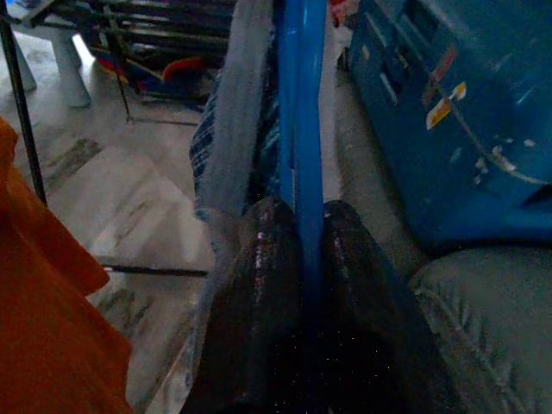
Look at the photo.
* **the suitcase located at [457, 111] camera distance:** 37 centimetres
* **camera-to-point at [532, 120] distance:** 29 centimetres
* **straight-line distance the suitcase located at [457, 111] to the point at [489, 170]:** 8 centimetres
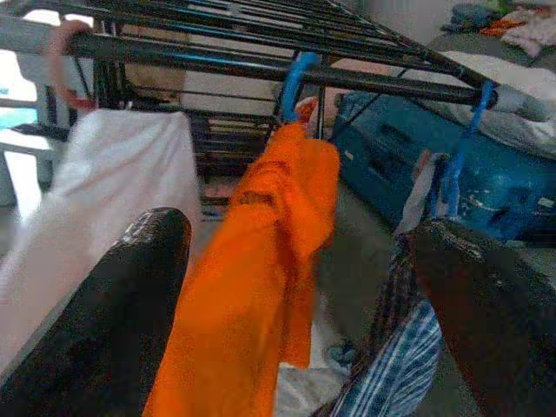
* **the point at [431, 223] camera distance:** 10 centimetres
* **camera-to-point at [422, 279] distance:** 10 centimetres
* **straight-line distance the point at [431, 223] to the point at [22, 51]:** 28 centimetres
